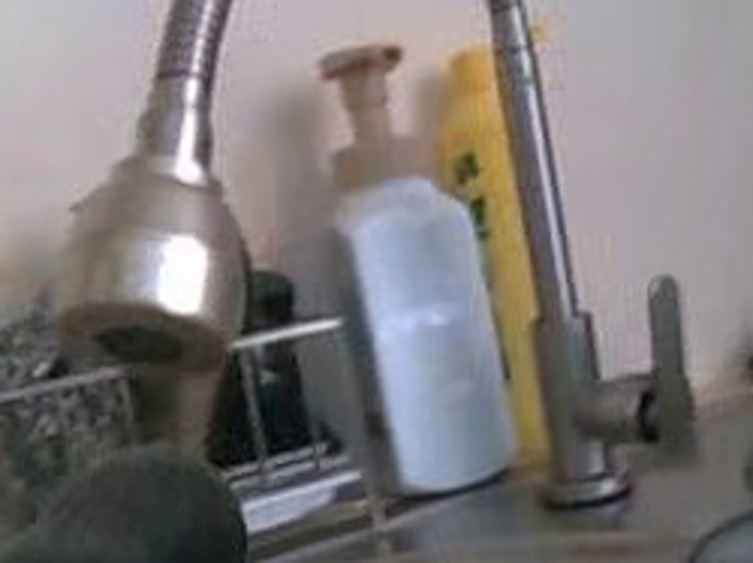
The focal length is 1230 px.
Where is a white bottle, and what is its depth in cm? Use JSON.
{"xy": [405, 236], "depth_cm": 51.4}
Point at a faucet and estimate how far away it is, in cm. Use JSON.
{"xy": [152, 260], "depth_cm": 26.4}
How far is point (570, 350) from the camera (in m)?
0.49
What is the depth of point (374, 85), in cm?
52.5
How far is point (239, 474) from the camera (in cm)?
47.7
